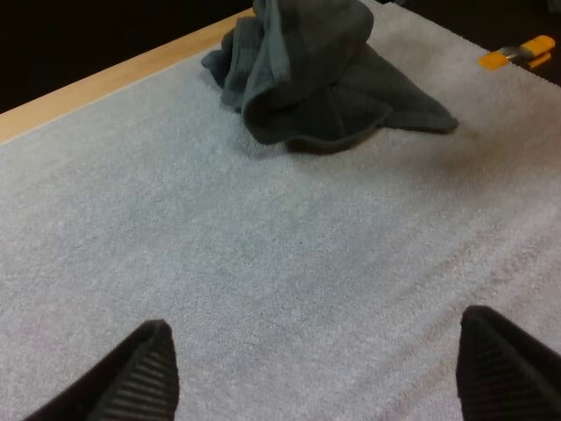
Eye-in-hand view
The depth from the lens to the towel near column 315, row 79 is 58.8 centimetres.
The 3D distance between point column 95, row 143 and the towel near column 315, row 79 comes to 25.9 centimetres.
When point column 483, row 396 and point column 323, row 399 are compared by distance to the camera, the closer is point column 483, row 396.
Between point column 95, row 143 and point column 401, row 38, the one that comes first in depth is point column 95, row 143.
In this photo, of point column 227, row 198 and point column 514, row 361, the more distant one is point column 227, row 198.
